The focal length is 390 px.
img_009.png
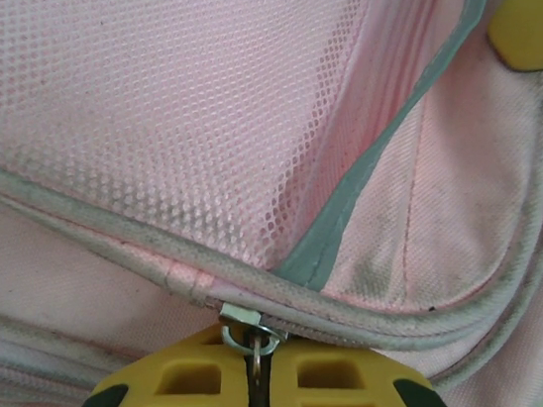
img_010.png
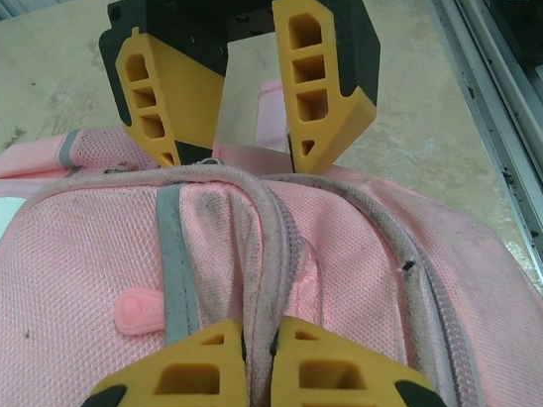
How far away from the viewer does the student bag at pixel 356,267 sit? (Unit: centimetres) approx. 10.0 centimeters
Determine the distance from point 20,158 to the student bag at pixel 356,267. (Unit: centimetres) approx. 27.6 centimeters
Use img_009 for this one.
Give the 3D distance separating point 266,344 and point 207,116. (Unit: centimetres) approx. 4.7 centimeters
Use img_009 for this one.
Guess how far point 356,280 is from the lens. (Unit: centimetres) approx. 7.9 centimeters
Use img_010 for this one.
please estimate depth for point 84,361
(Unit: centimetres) approx. 10.8 centimeters
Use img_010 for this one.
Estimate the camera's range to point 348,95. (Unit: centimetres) approx. 12.3 centimeters
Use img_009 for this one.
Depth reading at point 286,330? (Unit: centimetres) approx. 7.2 centimeters
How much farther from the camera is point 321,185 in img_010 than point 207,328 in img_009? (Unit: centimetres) 4.1 centimeters
